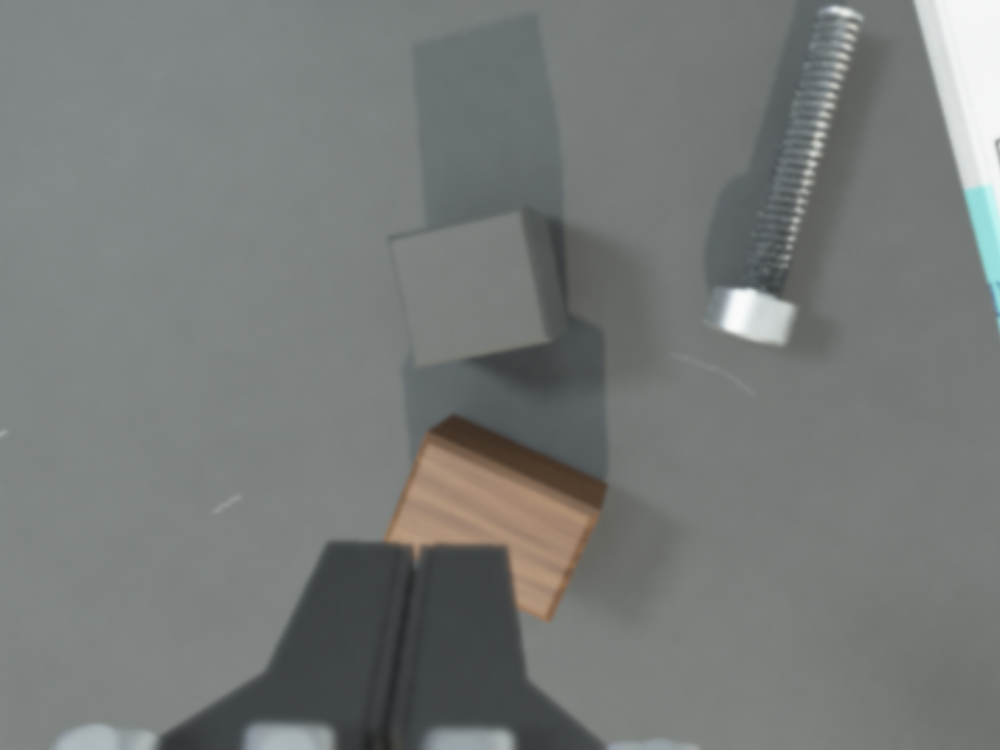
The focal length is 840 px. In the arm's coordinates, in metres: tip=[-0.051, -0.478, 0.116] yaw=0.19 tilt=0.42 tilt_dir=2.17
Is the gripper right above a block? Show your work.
Block: at (501, 505)
Spot straight below the gripper: (535, 436)
Error right in the image ≈ -0.003 m
Error up in the image ≈ -0.009 m
Image right, in the arm's axes = (cos(yaw), sin(yaw)) = (cos(0.19), sin(0.19)) = (0.982, 0.189)
Image up, in the arm's axes = (-sin(yaw), cos(yaw)) = (-0.189, 0.982)
Move = error right * image right + error up * image up = -0.003 * (0.982, 0.189) + (-0.009) * (-0.189, 0.982) = (-0.001, -0.009) m
Goal = tip + move = (-0.051, -0.478) + (-0.001, -0.009) = (-0.052, -0.487) m
Length of the move = sqrt((-0.001)^2 + (-0.009)^2) = 0.009 m
Lined up (within 0.02 m)? 0.009 < 0.02, so yes
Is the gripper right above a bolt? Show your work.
Bolt: at (788, 186)
Spot straight below the gripper: (535, 436)
Error right in the image ≈ 0.045 m
Error up in the image ≈ 0.049 m
Image right, in the arm's axes = (cos(yaw), sin(yaw)) = (cos(0.19), sin(0.19)) = (0.982, 0.189)
Image up, in the arm's axes = (-sin(yaw), cos(yaw)) = (-0.189, 0.982)
Move = error right * image right + error up * image up = 0.045 * (0.982, 0.189) + 0.049 * (-0.189, 0.982) = (0.035, 0.057) m
Goal = tip + move = (-0.051, -0.478) + (0.035, 0.057) = (-0.016, -0.421) m
Length of the move = sqrt(0.035^2 + 0.057^2) = 0.067 m
Lined up (within 0.02 m)? 0.067 >= 0.02, so no
